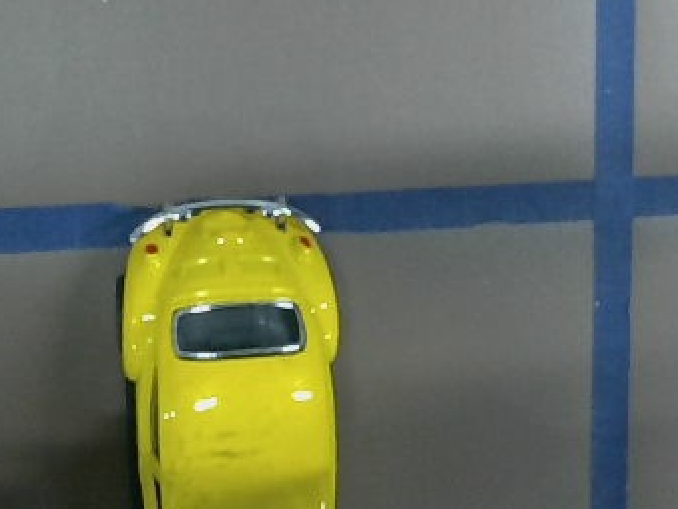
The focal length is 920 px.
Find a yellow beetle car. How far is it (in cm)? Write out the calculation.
Position in the image: (228, 296)
Endpoints: (134, 443), (333, 433)
Size in pixels = √((333 - 134)² + (443 - 433)²) = 199 px
Real size ≈ 3.8 cm
Depth = focal length × real size / size in pixels = 920 × 3.8 / 199 = 17.6 cm
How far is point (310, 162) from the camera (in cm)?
20.7
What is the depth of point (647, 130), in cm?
21.7
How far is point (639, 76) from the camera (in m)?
0.215
